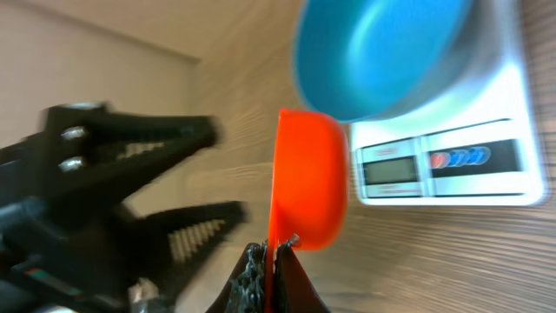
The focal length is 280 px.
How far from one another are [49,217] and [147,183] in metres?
0.035

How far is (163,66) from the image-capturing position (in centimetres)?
86.5

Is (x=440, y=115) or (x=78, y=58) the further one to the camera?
(x=78, y=58)

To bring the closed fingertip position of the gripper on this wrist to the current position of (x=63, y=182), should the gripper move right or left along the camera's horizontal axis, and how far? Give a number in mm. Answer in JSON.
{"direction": "left", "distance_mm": 78}

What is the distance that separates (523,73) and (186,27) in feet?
2.374

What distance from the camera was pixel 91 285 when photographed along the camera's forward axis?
0.132m

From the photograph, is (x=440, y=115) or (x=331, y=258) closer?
(x=440, y=115)

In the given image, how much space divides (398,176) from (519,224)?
9.5cm

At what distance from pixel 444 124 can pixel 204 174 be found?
0.625 m

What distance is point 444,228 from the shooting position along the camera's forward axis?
0.248 meters

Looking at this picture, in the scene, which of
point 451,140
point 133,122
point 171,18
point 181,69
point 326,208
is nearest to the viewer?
point 326,208

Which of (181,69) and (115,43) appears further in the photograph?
(181,69)

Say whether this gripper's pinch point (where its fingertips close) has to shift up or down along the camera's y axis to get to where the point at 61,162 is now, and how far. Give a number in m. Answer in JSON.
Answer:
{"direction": "up", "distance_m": 0.032}

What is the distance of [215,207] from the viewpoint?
205 mm

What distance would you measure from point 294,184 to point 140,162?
2.61 inches

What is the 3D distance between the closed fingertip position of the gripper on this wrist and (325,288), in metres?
0.301

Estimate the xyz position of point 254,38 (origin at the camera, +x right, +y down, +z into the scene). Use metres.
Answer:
(-0.046, -0.250, 0.605)

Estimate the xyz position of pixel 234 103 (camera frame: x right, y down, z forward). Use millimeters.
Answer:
(-94, -118, 650)

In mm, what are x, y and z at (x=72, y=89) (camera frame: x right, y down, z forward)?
(-532, -173, 732)

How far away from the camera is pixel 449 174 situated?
233mm

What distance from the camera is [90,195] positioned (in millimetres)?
108

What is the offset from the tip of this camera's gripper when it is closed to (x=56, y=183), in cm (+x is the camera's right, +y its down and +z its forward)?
(-8.1, -2.5, 0.8)

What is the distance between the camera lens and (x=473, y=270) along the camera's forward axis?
22.6 centimetres

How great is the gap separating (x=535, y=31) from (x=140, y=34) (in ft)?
2.726

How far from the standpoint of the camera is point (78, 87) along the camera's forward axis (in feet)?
2.426

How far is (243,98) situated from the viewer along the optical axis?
2.011ft

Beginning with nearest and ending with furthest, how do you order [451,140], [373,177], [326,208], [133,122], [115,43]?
[326,208] < [133,122] < [451,140] < [373,177] < [115,43]
